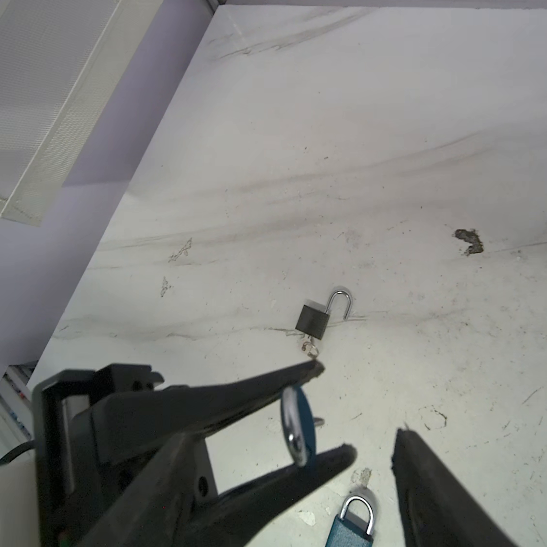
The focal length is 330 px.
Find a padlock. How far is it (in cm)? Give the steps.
Pixel: (348, 545)
Endpoints: (332, 525), (372, 539)
Apparent size = √((372 - 332)² + (539 - 525)²) = 42 px
True size ≈ 3.6 cm
Depth = focal length × true size / apparent size = 330 × 3.6 / 42 = 28.3 cm
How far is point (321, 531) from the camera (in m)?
0.32
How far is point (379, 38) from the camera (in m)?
0.45
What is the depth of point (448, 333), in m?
0.32
